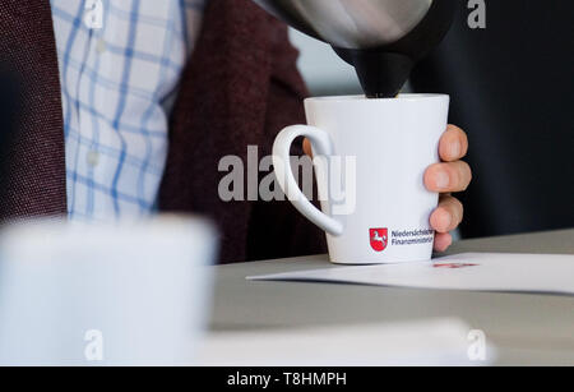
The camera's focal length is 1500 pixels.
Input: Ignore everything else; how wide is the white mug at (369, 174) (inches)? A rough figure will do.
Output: 4 in
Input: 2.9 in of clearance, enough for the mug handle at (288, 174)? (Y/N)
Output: Y
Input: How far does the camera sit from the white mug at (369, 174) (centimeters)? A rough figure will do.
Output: 94 cm
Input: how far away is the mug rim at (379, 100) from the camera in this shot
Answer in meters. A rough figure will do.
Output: 0.94 m
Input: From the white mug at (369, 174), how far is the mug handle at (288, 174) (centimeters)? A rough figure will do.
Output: 5 cm
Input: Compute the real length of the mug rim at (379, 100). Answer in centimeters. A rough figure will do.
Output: 9 cm
